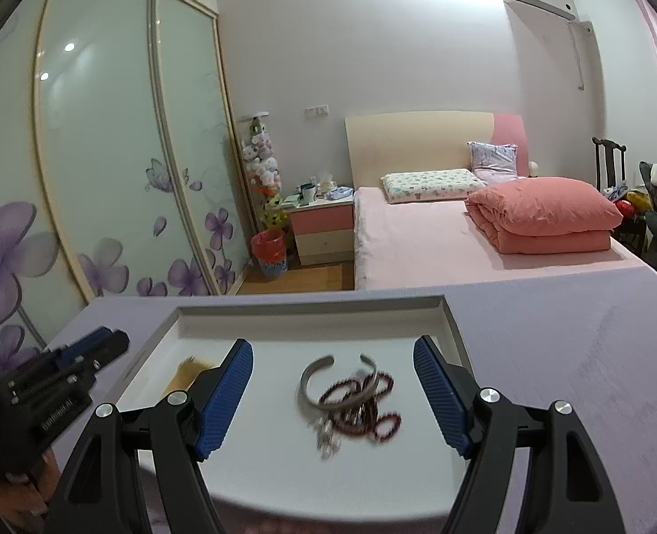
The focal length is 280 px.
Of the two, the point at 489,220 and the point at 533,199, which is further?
the point at 489,220

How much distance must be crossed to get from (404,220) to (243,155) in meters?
1.27

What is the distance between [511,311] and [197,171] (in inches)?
67.58

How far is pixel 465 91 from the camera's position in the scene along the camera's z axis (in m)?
1.61

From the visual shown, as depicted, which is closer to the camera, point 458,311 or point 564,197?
point 458,311

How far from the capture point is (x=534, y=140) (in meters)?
1.66

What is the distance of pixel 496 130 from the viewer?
165.7cm

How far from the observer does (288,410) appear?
209mm

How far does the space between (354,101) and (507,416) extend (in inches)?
84.49

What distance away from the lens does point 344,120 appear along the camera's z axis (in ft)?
6.09

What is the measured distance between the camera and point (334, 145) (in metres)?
1.96

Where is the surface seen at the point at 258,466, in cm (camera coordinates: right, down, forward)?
(-5.4, 14.9, 16.2)

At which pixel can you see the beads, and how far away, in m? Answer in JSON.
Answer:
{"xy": [372, 411], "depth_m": 0.191}

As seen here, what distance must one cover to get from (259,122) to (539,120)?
90.91 inches

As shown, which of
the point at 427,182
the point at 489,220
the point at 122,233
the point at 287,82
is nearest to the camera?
the point at 122,233

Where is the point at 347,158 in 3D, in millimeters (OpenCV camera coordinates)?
(146, -825, 1996)

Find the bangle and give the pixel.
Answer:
(309, 382)

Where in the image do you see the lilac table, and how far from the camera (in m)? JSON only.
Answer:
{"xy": [558, 360], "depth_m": 0.185}

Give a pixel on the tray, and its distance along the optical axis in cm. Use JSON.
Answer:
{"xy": [312, 309], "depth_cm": 29.2}

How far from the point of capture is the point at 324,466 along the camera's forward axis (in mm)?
159

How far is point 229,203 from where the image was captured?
1891 millimetres
